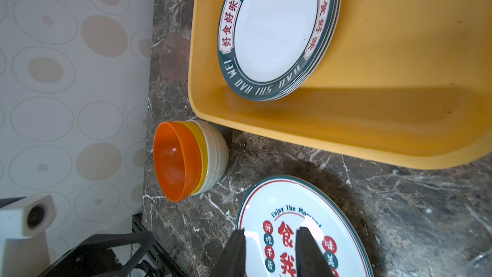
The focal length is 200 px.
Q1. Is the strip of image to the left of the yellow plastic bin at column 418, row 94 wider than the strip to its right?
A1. Yes.

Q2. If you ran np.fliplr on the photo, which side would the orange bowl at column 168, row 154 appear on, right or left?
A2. Right.

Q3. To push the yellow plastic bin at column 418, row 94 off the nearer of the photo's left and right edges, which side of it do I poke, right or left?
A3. Left.

